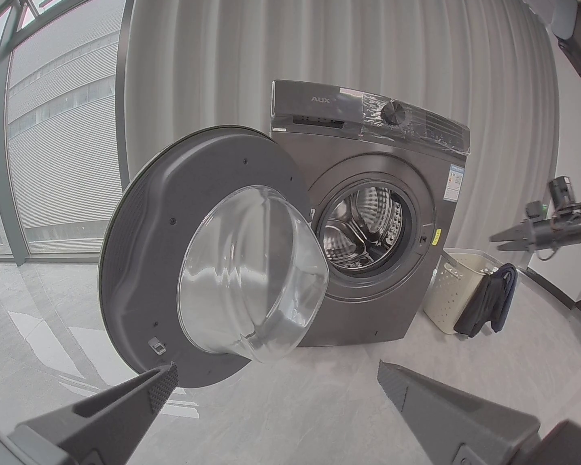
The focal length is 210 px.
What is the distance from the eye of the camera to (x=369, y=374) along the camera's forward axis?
64.5 cm

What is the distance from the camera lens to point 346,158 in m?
0.525

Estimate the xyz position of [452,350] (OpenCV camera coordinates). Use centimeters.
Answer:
(76.1, 50.9, 74.0)

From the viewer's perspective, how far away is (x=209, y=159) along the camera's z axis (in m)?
0.232

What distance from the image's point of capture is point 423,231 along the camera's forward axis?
0.625 m

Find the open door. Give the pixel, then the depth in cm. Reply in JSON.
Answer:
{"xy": [210, 257], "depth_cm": 24.1}

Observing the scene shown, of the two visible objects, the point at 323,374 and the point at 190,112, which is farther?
the point at 190,112

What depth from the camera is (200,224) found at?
0.791 ft

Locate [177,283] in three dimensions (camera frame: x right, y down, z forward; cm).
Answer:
(-13.6, 6.0, 22.7)

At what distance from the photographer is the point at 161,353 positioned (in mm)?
214

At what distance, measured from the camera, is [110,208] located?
112.2 centimetres

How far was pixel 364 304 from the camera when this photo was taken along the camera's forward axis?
2.260ft

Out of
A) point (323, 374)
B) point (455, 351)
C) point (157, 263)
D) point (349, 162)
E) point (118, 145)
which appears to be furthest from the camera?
point (118, 145)

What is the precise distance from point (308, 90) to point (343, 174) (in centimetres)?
22.2

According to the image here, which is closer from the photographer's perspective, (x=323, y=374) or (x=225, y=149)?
(x=225, y=149)

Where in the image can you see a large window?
(47, 128)

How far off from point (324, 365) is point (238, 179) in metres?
0.711

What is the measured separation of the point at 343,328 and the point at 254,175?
0.651 meters

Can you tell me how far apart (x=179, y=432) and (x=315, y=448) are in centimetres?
38.9
